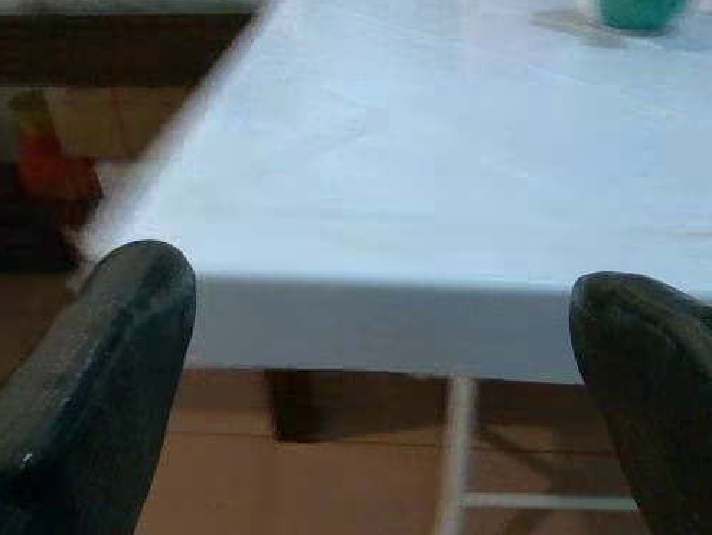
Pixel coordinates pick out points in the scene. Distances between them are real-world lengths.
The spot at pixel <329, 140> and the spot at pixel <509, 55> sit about 188 millimeters from each other.
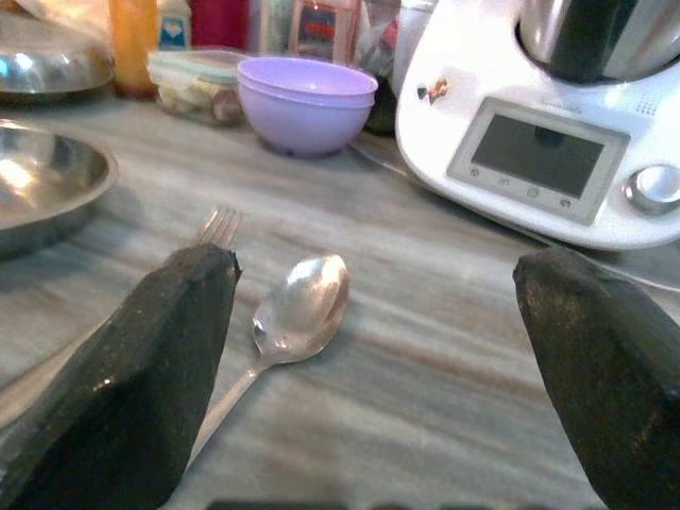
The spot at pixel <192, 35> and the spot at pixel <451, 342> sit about 636 millimeters from each other.
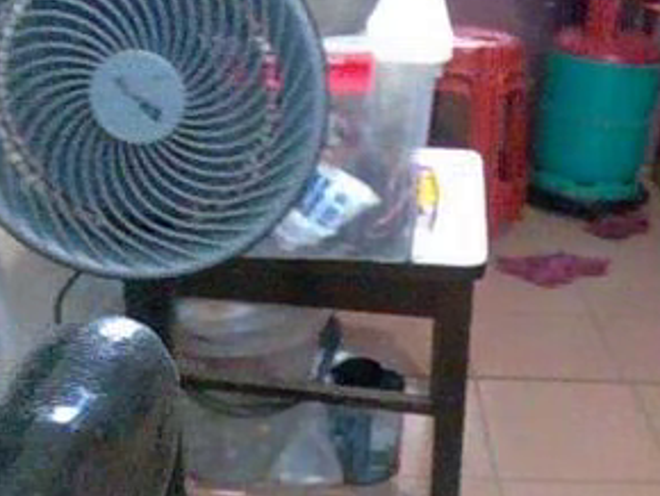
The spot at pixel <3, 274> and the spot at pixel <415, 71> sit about 426 millimeters from each other.
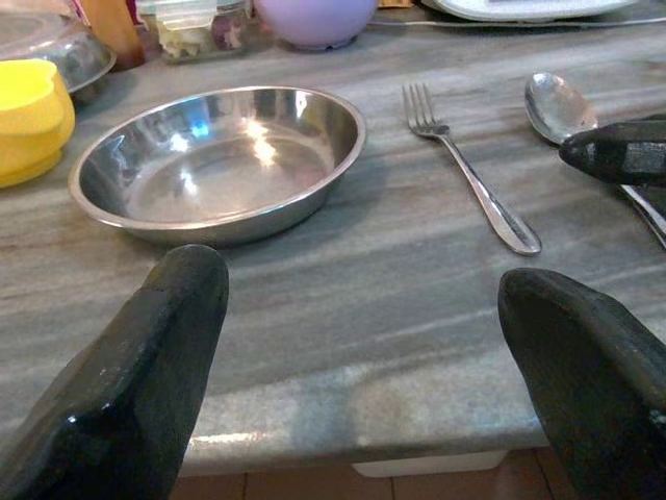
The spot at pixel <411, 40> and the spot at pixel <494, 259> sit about 350 millimeters from each other.
